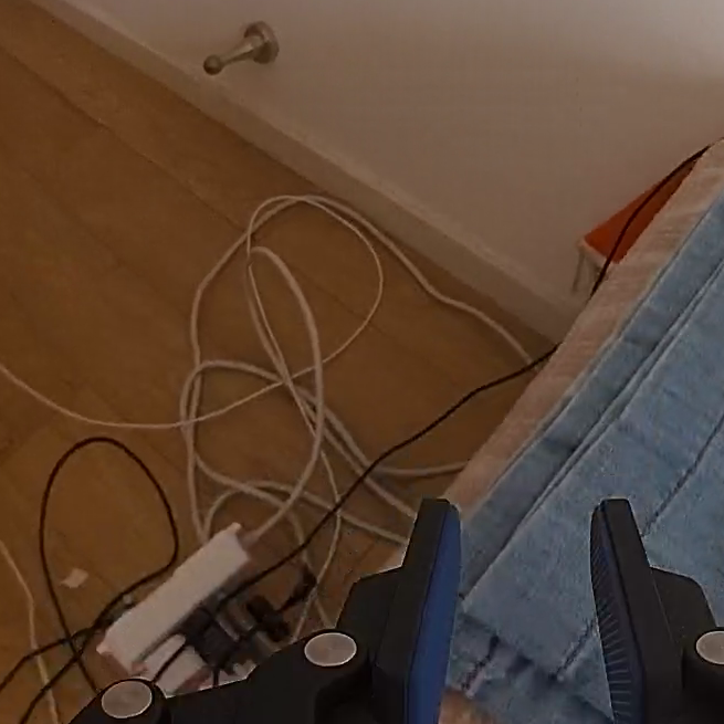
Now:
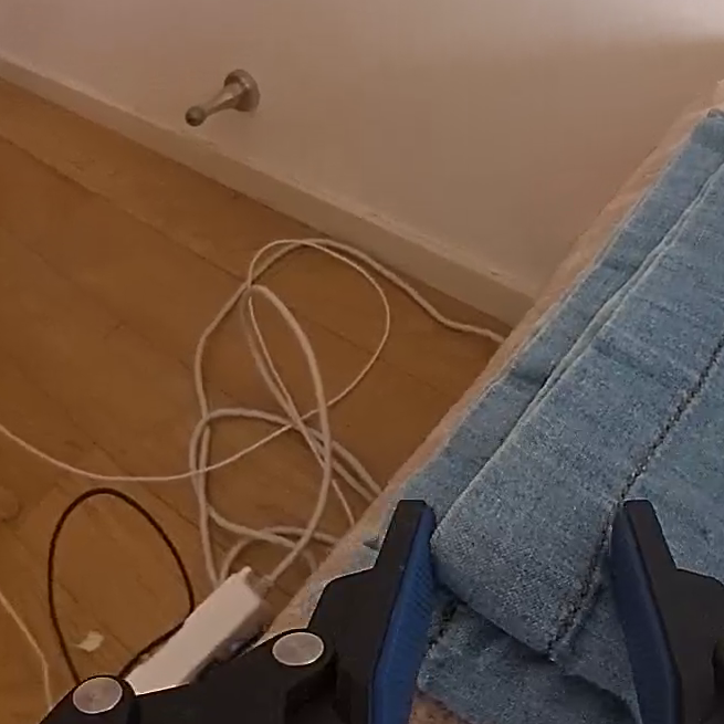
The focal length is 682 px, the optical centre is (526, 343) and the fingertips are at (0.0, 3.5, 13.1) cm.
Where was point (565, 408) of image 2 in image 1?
[588, 479]
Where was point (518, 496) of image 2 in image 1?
[545, 554]
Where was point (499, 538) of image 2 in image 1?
[527, 587]
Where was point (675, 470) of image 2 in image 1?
[670, 535]
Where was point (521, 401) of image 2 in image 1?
[551, 465]
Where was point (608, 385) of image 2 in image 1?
[624, 461]
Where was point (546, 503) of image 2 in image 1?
[566, 561]
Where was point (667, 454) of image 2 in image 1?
[665, 522]
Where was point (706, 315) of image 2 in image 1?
[708, 402]
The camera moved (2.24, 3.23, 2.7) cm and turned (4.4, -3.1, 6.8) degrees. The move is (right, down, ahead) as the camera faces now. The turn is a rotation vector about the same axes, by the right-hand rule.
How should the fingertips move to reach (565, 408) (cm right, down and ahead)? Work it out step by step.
Same point in image 1: (588, 479)
Lens distortion: small
Corrected for the turn = (588, 479) rotated by (-4.4, 3.1, -6.8) degrees = (646, 525)
Shift in y = 525 - 408 = 117 px
Pixels from centre = 525 - 343 = 182 px
Depth = (focal length × move down - pixels from centre × move ahead) / shift = (682 × 3.23 - 182 × 2.7) / 117 = (2202.86 - 491.4) / 117 = 1711.46 / 117 = 14.6 cm
Right of the camera = (x - centre x) × depth / focal length = (565 - 526) × 14.6 / 682 = 0.8 cm
Down from the camera = (y - centre y) × depth / focal length = (408 - 343) × 14.6 / 682 = 1.4 cm
From the fingertips = (right, down, depth) - fingertips = (0.8, 1.4, 14.6) - (0.0, 3.5, 13.1) = (0.8, -2.1, 1.5) cm
Between the fingers? no
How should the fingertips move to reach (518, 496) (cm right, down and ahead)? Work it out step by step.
Same point in image 1: (545, 554)
Lens distortion: small
Corrected for the turn = (545, 554) rotated by (-4.4, 3.1, -6.8) degrees = (612, 608)
Shift in y = 608 - 496 = 112 px
Pixels from centre = 608 - 343 = 265 px
Depth = (focal length × move down - pixels from centre × move ahead) / shift = (682 × 3.23 - 265 × 2.7) / 112 = (2202.86 - 715.5) / 112 = 1487.36 / 112 = 13.3 cm
Right of the camera = (x - centre x) × depth / focal length = (518 - 526) × 13.3 / 682 = -0.2 cm
Down from the camera = (y - centre y) × depth / focal length = (496 - 343) × 13.3 / 682 = 3.0 cm
From the fingertips = (right, down, depth) - fingertips = (-0.2, 3.0, 13.3) - (0.0, 3.5, 13.1) = (-0.2, -0.5, 0.2) cm
Between the fingers? yes
